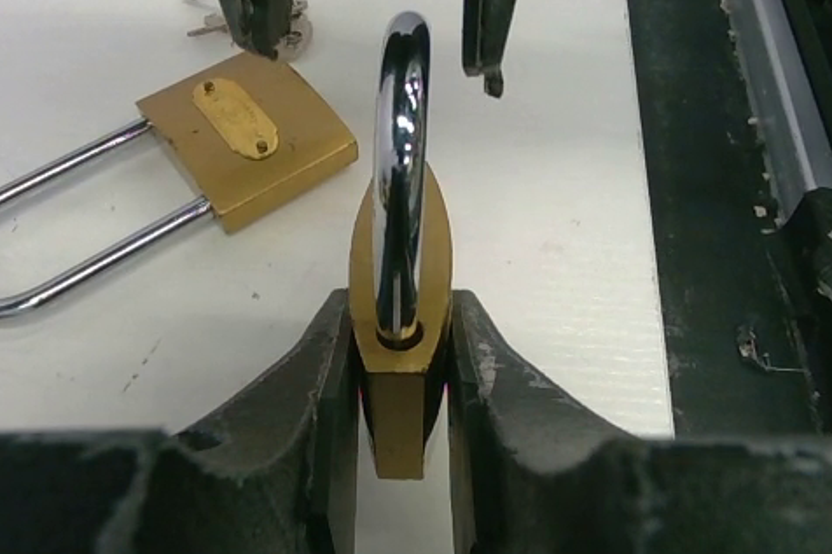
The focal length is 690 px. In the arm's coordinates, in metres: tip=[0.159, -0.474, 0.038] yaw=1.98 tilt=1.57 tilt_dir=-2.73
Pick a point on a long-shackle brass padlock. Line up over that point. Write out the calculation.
Long-shackle brass padlock: at (399, 278)
Going straight down, the gripper lands at: (405, 303)
Gap right in the picture ≈ 0.002 m
Gap up in the picture ≈ -0.027 m (as if seen from straight overhead; perspective puts the point's pixel above the landing spot)
Picture right, in the arm's axes = (cos(yaw), sin(yaw)) = (cos(1.98), sin(1.98)) = (-0.398, 0.917)
Picture up, in the arm's axes = (-sin(yaw), cos(yaw)) = (-0.917, -0.398)
Move = gap right × picture right + gap up × picture up = 0.002 × (-0.398, 0.917) + (-0.027) × (-0.917, -0.398) = (0.024, 0.013) m
Target = tip + move = (0.159, -0.474) + (0.024, 0.013) = (0.183, -0.461) m
Distance to move = √(0.024² + 0.013²) = 0.027 m
Lined up before the move (within 0.02 m)? 0.027 ≥ 0.02, so no
